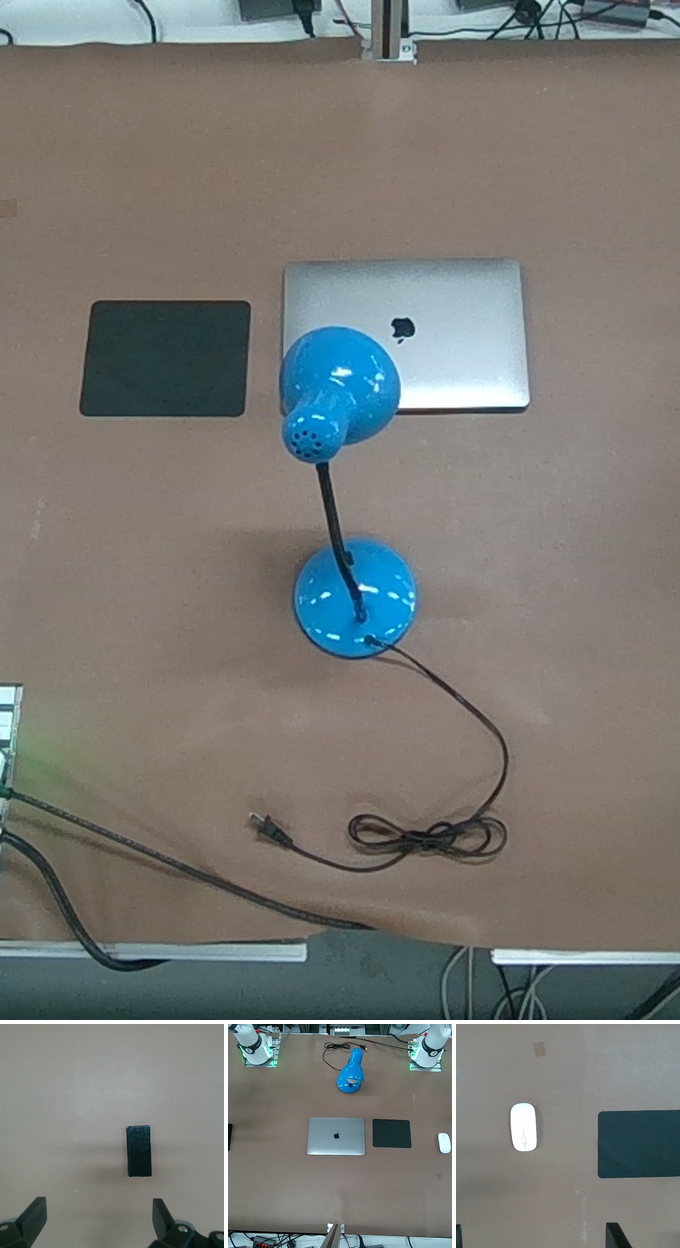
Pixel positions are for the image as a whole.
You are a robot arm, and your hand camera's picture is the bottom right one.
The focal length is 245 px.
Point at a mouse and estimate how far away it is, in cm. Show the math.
Position in the image: (524, 1127)
Endpoints: (522, 1103), (525, 1151)
Apparent span = √((525 − 522)² + (1151 − 1103)²) = 48 px
Physical span ≈ 11.1 cm
Depth = focal length × physical span ÷ apparent span = 245 × 11.1 ÷ 48 = 56.7 cm
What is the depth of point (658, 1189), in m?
0.597
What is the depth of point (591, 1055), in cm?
55.3
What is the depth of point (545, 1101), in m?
0.570
